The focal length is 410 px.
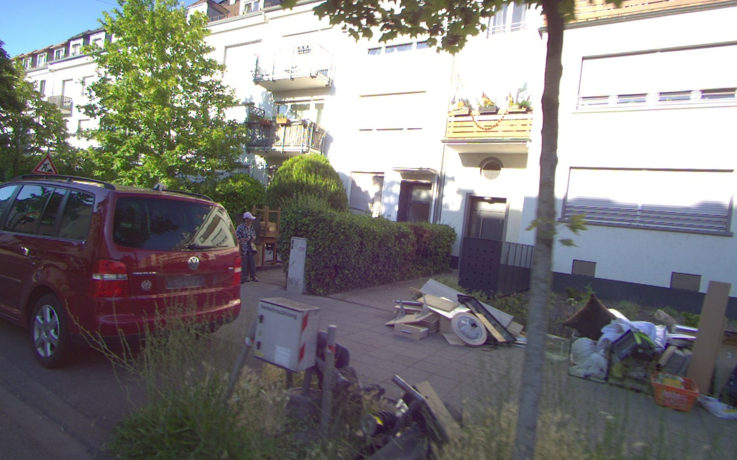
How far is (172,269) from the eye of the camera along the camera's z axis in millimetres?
3749

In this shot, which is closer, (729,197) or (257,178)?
(729,197)

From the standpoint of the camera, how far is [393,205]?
1574 centimetres

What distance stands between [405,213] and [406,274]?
5095mm

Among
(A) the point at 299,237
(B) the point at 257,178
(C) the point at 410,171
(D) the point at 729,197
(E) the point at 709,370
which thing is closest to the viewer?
(E) the point at 709,370

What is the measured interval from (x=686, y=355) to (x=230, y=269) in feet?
16.7

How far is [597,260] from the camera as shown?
10.7m

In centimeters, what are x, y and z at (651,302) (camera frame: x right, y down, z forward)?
(705, 175, 1002)

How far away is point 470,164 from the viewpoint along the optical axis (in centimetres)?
1421

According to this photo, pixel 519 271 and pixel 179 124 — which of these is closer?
pixel 519 271

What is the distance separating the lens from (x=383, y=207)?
15939 mm

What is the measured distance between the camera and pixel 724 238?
9439 mm

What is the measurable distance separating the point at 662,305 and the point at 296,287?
736cm

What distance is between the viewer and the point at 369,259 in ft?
29.7

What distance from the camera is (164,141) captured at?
567 inches

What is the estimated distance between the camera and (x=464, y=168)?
1432cm

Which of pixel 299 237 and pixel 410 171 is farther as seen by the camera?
pixel 410 171

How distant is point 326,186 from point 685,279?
10762mm

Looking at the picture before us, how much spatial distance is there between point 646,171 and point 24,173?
110 ft

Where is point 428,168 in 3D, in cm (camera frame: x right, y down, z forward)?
(221, -216, 1501)

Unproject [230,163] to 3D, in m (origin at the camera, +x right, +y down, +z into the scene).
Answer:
(-5.69, -2.62, 17.02)

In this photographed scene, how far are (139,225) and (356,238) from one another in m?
5.34

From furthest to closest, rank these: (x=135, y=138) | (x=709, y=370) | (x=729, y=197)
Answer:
(x=135, y=138) → (x=729, y=197) → (x=709, y=370)
